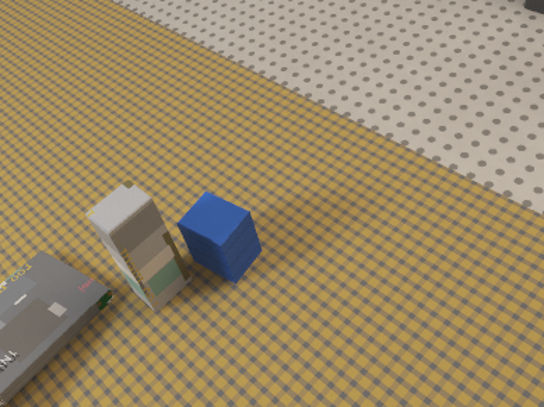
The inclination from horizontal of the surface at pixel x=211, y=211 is 0 deg.
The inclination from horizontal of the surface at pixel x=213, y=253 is 90 deg.
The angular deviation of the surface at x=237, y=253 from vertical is 0 deg.
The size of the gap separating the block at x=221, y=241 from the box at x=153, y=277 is 1.1 cm.
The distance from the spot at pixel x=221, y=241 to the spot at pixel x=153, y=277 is 5.1 cm.
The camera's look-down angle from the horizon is 50 deg.
